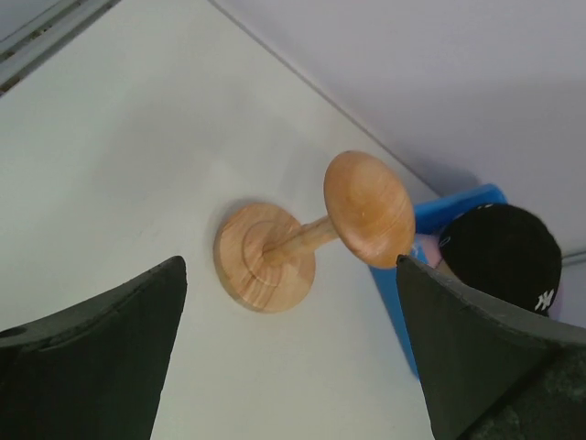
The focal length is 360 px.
the black cap located at [504, 253] distance from the spot at [49, 148]	62.3 cm
depth at the black cap located at [504, 253]	53.4 cm
depth at the spot at [425, 319]	11.8 cm
which farther the spot at [389, 309] or the spot at [563, 234]	The spot at [563, 234]
the spot at [535, 224] depth estimate	54.8 cm
the spot at [412, 148] / the spot at [563, 234] distance	46.6 cm
the spot at [412, 148]/the spot at [356, 187] closer to camera	The spot at [356, 187]
